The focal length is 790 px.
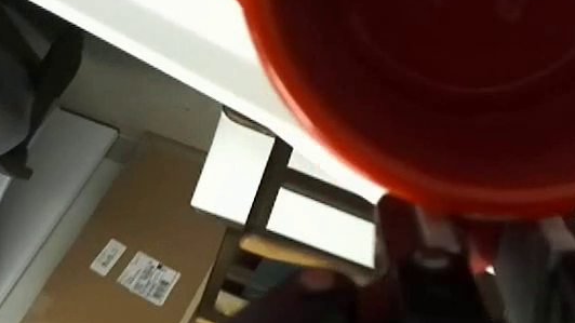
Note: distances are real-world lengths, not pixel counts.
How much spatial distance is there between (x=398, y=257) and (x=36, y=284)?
2.26 meters

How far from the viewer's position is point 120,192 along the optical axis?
2318 millimetres

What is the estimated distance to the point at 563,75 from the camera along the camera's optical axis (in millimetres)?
180

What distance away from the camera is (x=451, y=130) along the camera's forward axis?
0.17 metres

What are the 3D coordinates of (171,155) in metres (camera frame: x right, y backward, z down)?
(-0.346, -2.386, -0.021)

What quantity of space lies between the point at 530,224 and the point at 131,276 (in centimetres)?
206.1

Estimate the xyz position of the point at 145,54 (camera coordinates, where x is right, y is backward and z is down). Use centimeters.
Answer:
(-8.4, -47.2, -6.4)

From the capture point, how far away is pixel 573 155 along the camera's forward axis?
149 mm

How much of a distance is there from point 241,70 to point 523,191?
1.106 feet

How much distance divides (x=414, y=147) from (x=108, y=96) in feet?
7.50

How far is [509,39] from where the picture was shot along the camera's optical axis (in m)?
0.18

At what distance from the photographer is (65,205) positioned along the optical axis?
7.337 feet

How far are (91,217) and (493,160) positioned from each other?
2213mm

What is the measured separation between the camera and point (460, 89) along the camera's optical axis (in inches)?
7.40

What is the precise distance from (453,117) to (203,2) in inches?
11.22

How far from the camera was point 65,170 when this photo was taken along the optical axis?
2.30 metres

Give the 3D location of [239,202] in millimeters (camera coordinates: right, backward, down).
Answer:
(-84, -1403, 72)

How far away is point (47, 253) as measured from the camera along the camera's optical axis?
2256 mm
